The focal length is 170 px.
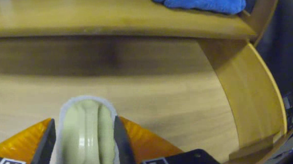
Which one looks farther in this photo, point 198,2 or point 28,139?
point 198,2

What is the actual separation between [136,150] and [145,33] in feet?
0.414

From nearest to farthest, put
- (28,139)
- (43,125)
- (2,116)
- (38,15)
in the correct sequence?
1. (28,139)
2. (43,125)
3. (38,15)
4. (2,116)

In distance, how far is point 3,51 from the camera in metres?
0.229

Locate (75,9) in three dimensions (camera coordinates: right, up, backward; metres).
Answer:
(-0.076, 0.094, -0.159)

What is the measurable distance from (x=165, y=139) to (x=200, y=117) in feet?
0.244

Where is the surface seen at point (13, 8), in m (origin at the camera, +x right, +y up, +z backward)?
(-0.164, 0.109, -0.142)

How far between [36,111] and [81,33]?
145 millimetres

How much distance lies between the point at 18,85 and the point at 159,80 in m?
0.230

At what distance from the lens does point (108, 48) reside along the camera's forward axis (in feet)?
0.975

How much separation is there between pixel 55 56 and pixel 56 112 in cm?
12.3

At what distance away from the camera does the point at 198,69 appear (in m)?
0.321

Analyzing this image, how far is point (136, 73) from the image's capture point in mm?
280

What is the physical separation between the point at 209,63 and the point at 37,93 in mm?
329

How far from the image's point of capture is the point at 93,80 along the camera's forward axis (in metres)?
0.250

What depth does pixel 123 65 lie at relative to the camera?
0.282m

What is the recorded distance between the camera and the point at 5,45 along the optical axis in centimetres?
23.8

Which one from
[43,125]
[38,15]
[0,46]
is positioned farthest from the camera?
[0,46]

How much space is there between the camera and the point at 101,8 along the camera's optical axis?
170 mm

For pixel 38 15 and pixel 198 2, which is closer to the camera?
pixel 38 15

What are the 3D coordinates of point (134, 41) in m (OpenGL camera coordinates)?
(-0.022, 0.091, -0.323)

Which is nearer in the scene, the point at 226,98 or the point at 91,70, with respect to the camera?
the point at 91,70

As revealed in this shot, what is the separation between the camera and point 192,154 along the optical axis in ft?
0.291
